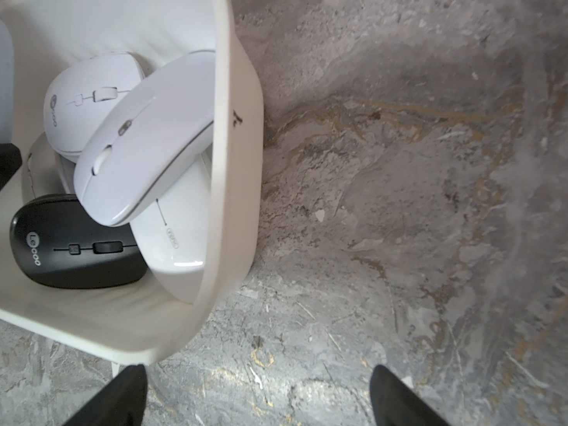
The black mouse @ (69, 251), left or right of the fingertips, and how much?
0.121 m left
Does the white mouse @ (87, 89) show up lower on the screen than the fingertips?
No
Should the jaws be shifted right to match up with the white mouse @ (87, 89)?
No
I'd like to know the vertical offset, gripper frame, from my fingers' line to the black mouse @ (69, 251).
0.002 m up
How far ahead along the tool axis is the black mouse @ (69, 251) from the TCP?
0.079 m
